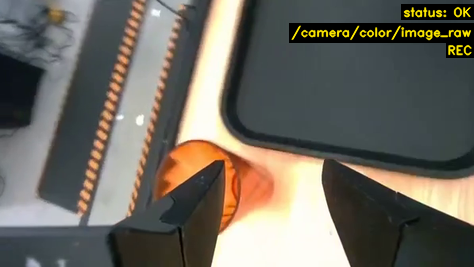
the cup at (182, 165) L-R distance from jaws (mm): left: 83
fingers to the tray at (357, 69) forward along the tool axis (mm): 264
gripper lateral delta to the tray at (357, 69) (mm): right: 129
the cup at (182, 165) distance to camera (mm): 252
